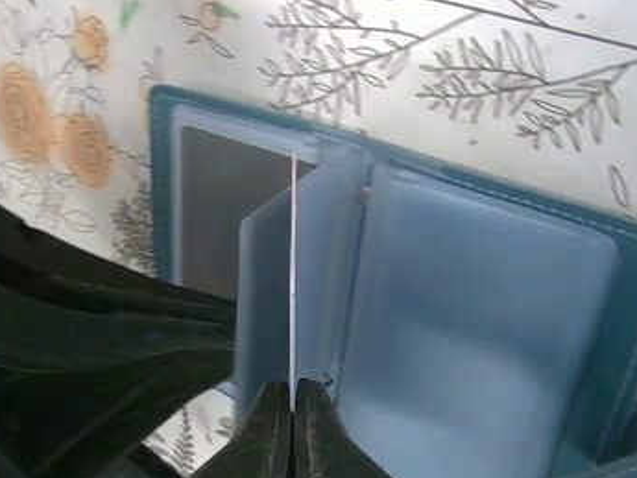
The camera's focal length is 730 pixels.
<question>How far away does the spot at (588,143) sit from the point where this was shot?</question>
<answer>16.3 cm</answer>
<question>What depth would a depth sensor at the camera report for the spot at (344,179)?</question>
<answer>18.5 cm</answer>
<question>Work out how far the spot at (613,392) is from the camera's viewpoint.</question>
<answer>16.5 cm</answer>
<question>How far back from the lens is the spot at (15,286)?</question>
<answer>16.3 cm</answer>
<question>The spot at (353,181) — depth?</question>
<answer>18.7 cm</answer>
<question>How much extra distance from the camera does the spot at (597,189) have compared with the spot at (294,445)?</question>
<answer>5.9 cm</answer>
